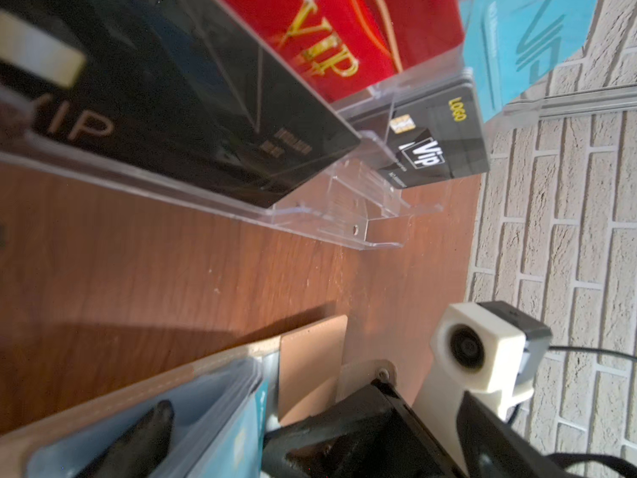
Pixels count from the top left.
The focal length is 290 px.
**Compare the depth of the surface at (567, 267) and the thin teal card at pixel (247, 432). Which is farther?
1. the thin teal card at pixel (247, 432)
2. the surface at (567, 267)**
2

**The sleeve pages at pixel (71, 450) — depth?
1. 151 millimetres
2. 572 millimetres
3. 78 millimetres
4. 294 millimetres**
3

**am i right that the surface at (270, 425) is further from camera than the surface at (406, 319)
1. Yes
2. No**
2

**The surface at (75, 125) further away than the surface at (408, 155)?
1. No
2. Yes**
1

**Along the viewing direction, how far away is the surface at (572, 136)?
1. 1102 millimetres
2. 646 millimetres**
2

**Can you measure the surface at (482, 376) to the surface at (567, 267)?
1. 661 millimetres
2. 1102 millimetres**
1

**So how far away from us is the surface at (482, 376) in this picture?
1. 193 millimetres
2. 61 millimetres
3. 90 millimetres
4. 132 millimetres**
4

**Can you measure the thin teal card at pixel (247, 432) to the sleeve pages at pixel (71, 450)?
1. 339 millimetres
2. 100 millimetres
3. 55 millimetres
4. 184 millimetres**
3

